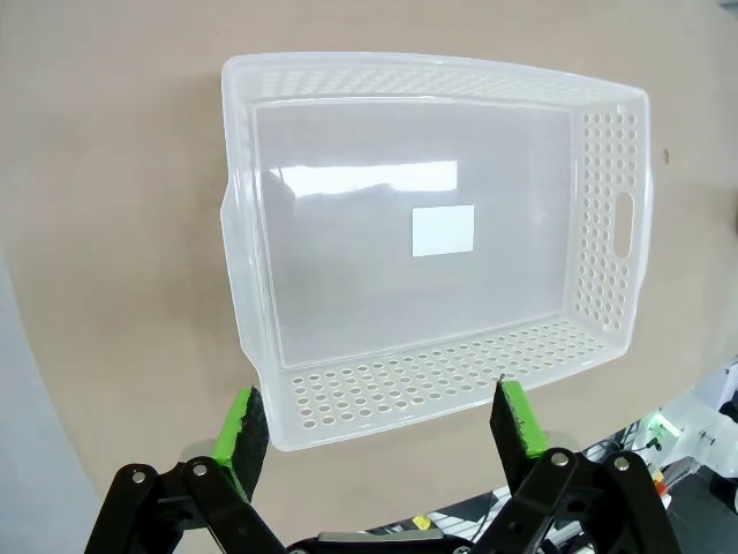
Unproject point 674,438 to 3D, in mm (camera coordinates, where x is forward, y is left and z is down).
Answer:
(683, -657, 333)

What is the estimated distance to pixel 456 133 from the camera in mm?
284

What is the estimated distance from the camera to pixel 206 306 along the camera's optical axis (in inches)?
10.59

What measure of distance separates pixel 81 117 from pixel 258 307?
6.84 inches

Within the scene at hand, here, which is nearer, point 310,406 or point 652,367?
point 310,406

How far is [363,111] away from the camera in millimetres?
261

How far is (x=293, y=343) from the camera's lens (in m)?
0.29

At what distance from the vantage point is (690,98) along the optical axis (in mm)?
348

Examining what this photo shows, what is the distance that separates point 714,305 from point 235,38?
68.0cm

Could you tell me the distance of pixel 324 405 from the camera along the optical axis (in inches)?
10.35

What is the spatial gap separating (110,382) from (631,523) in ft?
1.04

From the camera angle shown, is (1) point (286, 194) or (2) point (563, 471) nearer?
(2) point (563, 471)

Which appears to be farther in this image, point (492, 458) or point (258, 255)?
point (492, 458)

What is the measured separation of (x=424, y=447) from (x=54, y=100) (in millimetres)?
406

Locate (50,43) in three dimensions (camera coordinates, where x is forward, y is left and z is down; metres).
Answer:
(0.181, 0.209, -0.157)

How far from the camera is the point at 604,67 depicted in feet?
0.99

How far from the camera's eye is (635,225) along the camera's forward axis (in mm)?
275
